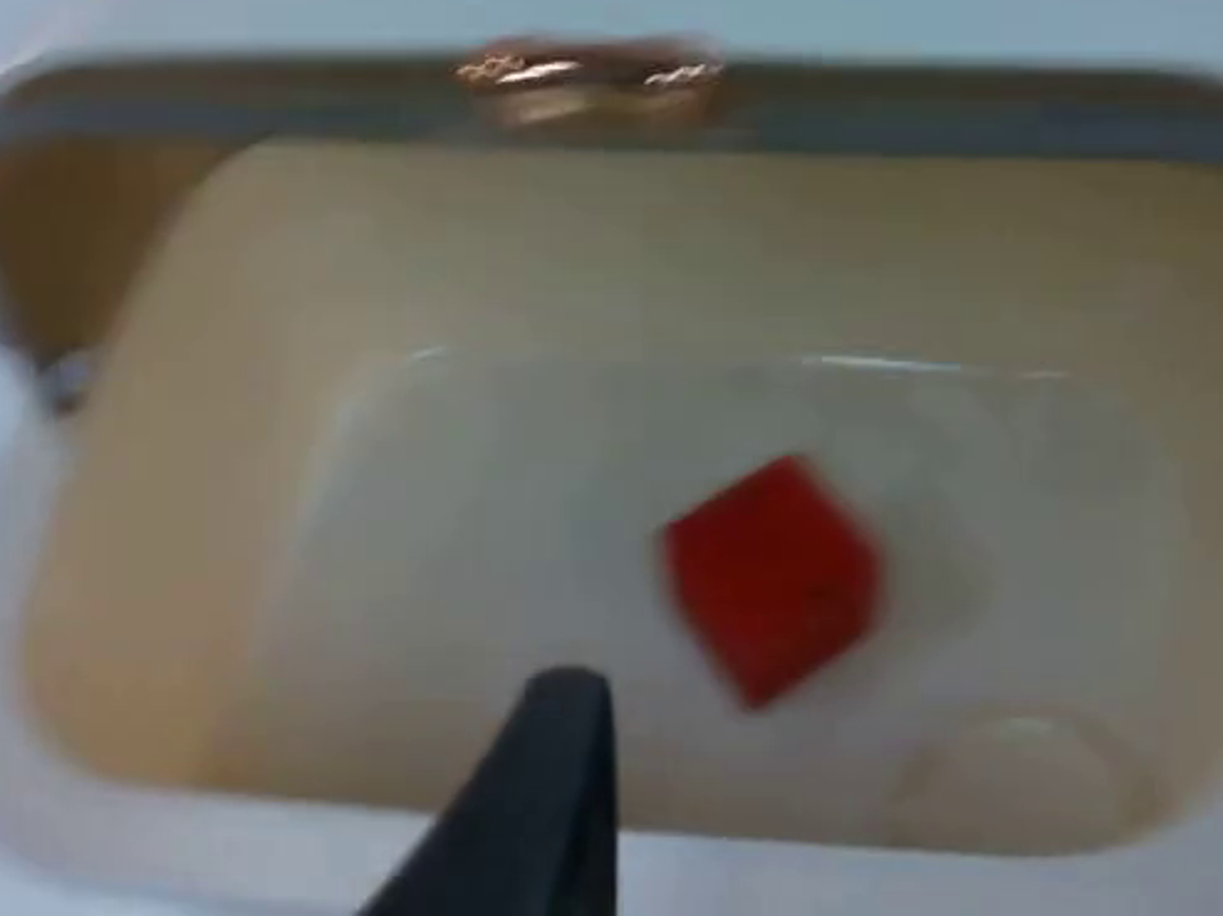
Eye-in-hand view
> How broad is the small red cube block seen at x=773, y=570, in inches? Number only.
2.4
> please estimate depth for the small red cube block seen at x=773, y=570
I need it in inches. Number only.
18.4
